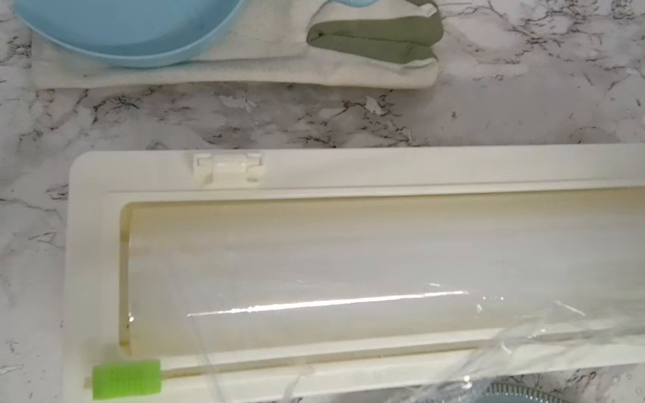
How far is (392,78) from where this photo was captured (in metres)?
0.310

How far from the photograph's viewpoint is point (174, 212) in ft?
0.615

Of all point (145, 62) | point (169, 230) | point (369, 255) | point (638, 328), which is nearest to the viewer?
point (169, 230)

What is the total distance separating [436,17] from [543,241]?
0.167 metres

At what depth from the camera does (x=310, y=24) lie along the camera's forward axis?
306 millimetres

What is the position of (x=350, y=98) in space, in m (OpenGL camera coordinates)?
(0.016, 0.060, -0.313)

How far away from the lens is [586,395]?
0.302m

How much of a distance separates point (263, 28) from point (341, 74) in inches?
2.12

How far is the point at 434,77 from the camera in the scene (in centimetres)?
32.0

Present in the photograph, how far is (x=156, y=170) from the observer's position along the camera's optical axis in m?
0.187

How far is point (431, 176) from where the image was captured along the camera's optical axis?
0.221m

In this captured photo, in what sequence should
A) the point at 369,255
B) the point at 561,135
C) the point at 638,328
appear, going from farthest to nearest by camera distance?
the point at 561,135 → the point at 638,328 → the point at 369,255

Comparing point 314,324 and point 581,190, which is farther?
point 581,190

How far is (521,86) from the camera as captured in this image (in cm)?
35.1

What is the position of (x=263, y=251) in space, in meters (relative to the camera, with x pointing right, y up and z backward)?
(-0.024, -0.018, -0.194)

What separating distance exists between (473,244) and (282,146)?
0.398 ft

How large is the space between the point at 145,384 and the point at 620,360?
0.644 ft

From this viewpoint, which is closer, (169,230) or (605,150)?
(169,230)

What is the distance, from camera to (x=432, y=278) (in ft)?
0.695

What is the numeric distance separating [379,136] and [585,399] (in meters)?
0.180

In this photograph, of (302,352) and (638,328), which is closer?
(302,352)

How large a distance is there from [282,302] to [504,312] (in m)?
0.094

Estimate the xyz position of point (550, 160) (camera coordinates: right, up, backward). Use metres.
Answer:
(0.102, 0.018, -0.241)
